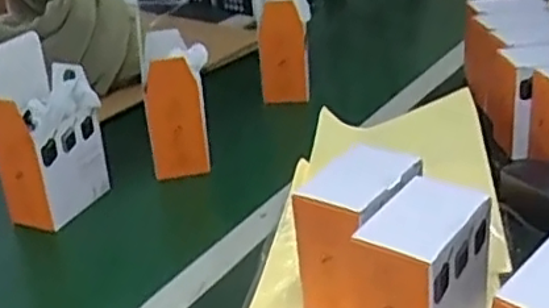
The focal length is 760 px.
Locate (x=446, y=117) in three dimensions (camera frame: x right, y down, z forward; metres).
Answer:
(0.202, -0.042, 0.893)

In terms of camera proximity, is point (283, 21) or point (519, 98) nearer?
point (519, 98)

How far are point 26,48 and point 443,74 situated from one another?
543 millimetres

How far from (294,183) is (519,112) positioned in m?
0.272

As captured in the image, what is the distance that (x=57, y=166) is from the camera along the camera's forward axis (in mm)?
787

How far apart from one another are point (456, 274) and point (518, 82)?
0.366m

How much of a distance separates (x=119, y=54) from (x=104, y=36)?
32mm

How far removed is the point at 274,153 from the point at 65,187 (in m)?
0.372

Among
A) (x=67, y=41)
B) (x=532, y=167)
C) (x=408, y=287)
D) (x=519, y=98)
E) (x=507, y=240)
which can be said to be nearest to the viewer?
(x=408, y=287)

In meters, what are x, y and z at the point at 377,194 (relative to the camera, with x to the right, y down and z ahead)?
(0.082, 0.032, 0.608)

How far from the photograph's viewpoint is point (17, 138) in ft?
2.471

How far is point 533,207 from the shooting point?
692 mm

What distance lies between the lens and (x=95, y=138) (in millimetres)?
845

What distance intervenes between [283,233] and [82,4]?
19.28 inches

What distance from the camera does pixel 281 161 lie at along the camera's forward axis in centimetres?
109.9

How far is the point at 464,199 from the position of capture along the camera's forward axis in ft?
1.819

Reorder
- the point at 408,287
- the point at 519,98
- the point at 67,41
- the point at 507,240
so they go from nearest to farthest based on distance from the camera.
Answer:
the point at 408,287 < the point at 507,240 < the point at 519,98 < the point at 67,41

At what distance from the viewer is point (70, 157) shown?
31.66 inches

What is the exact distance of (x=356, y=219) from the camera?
1.816 feet

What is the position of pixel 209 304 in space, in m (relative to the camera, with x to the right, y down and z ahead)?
(-0.057, 0.133, 0.679)

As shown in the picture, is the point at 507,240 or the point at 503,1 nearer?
the point at 507,240

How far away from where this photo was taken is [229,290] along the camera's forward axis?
69.3 centimetres

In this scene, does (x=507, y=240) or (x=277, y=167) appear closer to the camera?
(x=507, y=240)
